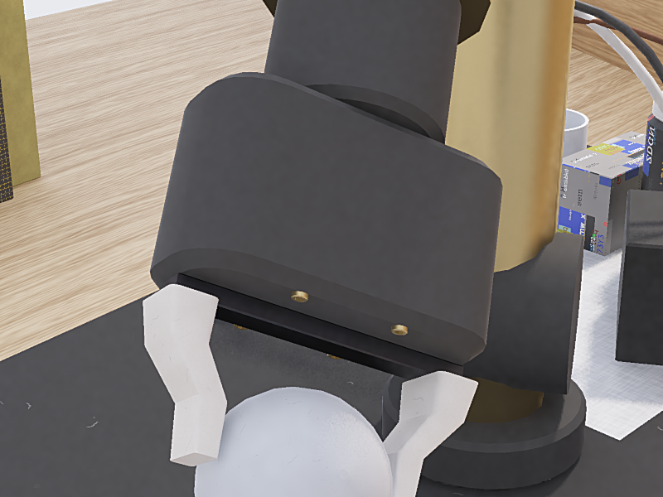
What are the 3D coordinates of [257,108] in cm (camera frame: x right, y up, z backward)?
(-2.1, 4.0, -37.1)

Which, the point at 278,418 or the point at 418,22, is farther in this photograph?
the point at 418,22

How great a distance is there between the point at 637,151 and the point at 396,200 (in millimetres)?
851

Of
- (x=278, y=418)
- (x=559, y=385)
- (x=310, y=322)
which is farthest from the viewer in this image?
(x=559, y=385)

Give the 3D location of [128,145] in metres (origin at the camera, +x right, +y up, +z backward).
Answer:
(-0.694, 0.352, -4.380)

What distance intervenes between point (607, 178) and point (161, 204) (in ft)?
9.348

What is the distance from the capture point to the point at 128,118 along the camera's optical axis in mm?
4652

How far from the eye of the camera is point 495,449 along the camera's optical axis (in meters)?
0.804

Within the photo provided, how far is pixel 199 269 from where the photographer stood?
1.180ft

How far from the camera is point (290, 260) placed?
360mm

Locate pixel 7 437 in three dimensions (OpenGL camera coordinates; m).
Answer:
(-0.222, -0.130, -0.881)

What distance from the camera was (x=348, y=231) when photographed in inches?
14.67

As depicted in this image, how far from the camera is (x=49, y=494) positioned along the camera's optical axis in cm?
81.9

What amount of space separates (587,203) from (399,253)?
31.60 inches

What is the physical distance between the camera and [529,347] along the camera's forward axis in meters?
0.784

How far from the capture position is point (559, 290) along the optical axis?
0.780 metres

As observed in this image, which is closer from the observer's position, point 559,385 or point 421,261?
point 421,261

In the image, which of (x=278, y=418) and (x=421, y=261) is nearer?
(x=278, y=418)

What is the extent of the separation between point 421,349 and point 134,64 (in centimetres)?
507.4

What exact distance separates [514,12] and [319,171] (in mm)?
407

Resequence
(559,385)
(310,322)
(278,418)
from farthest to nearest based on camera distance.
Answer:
1. (559,385)
2. (310,322)
3. (278,418)

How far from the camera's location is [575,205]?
1.164 metres

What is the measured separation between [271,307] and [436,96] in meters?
0.086
